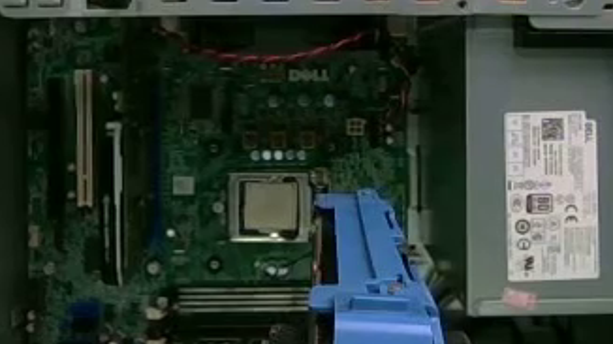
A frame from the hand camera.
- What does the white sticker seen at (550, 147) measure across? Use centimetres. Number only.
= 4.2
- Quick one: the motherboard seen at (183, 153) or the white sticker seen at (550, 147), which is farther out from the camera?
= motherboard
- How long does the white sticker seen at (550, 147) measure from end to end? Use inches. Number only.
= 3.0
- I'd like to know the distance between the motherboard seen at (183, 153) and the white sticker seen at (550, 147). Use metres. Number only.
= 0.236
